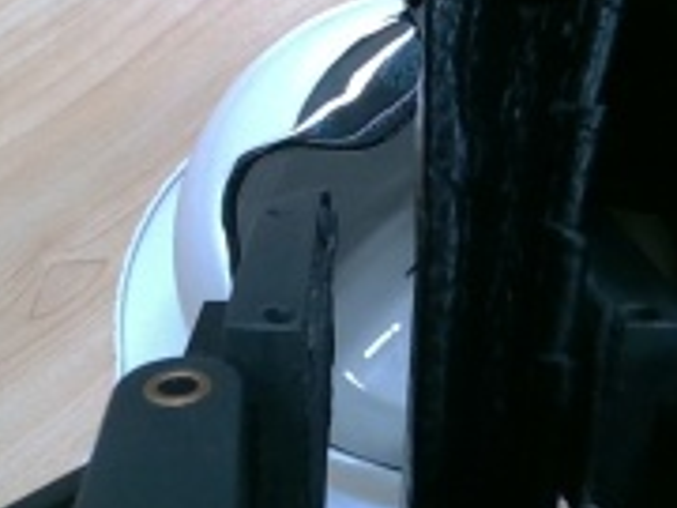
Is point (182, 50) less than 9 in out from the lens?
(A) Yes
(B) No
(B)
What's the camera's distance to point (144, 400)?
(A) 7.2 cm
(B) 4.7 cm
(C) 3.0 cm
(A)
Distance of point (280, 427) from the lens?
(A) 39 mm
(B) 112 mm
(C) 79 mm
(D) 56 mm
(C)
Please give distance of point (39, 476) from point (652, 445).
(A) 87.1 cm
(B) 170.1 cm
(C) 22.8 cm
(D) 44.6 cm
(C)
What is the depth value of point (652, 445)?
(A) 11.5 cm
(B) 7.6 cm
(B)
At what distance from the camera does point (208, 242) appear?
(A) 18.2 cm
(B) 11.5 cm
(A)
